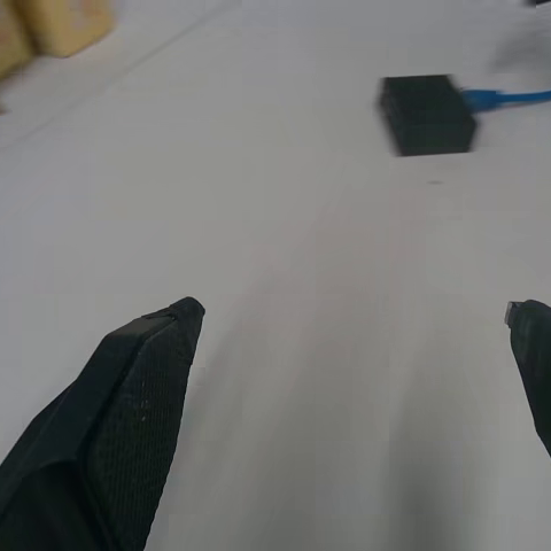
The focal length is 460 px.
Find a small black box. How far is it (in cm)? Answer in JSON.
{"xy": [428, 117], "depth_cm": 24.7}
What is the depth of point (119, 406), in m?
0.065
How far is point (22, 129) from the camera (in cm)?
25.6
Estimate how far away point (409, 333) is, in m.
0.171
